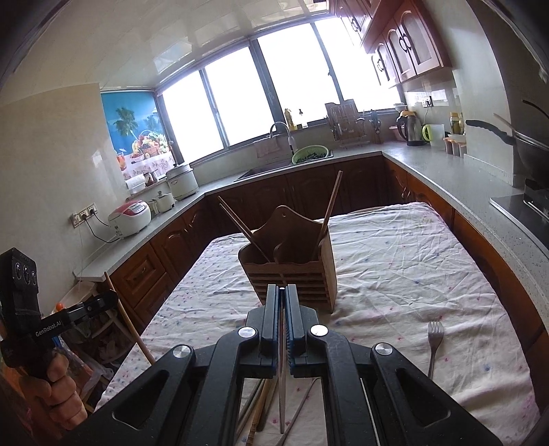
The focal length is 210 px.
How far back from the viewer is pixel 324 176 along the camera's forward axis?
4.640ft

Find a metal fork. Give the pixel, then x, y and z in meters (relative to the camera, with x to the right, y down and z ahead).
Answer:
(434, 343), at (0.223, 0.155, 0.213)

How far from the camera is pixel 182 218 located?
1.418 metres

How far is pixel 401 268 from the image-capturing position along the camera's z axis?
0.380 metres

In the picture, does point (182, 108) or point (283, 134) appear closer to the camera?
point (283, 134)

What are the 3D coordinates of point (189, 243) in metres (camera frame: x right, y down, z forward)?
(-0.652, 0.060, 1.457)

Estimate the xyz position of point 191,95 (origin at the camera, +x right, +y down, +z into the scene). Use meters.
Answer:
(-1.036, -1.660, 1.938)

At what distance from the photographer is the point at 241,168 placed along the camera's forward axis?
82.86 inches

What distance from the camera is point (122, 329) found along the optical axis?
2.943 feet

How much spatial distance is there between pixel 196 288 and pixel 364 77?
88.45 inches

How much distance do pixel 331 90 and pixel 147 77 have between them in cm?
204.5

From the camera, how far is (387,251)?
1.453 feet

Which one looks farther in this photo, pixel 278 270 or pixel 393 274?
pixel 393 274

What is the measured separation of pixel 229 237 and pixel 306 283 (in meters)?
0.500

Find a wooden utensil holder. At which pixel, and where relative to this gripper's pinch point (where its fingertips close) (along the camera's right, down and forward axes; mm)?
[292,268], offset (20, 14, 199)

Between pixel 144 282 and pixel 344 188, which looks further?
pixel 344 188

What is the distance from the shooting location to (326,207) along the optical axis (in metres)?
1.525

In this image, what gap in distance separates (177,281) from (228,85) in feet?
6.686

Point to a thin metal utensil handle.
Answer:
(281, 377)

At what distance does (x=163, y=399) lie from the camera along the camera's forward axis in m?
0.039
